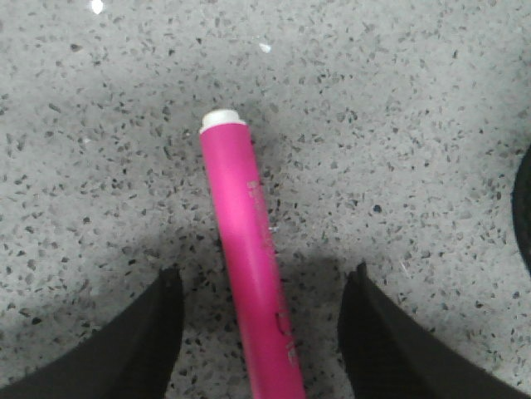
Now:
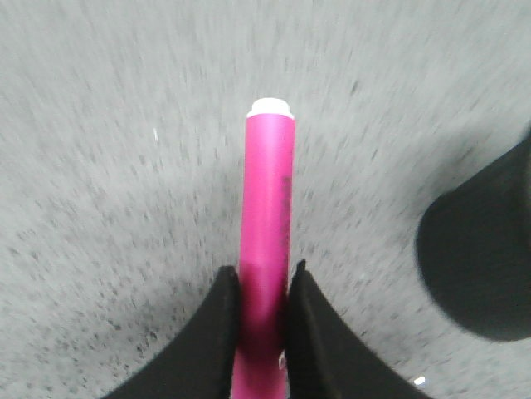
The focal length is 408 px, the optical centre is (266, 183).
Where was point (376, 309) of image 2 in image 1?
[451, 304]
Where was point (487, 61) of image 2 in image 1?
out of view
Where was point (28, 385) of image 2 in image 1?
out of view
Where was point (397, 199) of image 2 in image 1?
[490, 132]
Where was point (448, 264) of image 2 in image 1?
out of view
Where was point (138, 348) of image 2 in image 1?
hidden
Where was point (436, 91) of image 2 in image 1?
out of view
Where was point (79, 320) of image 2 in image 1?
out of view
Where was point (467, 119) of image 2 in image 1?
out of view
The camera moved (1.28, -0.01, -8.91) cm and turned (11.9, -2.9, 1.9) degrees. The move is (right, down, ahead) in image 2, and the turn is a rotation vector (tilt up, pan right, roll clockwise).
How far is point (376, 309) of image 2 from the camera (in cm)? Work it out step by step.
In image 1: (451, 304)
Lens distortion: small
Corrected for the turn = (451, 304) rotated by (-11.9, 2.9, -1.9) degrees = (501, 401)
Disparity in x = 501 - 376 = 125 px
Pixels from centre = 501 - 266 = 235 px
Depth = (focal length × move right - pixels from centre × move ahead) / disparity = (408 × 1.28 - 235 × (-8.91)) / 125 = (522.24 - (-2093.85)) / 125 = 2616.09 / 125 = 20.9 cm
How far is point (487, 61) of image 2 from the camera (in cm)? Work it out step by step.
In image 1: out of view, so can't triangulate
Depth by eye ≈ 26.6 cm
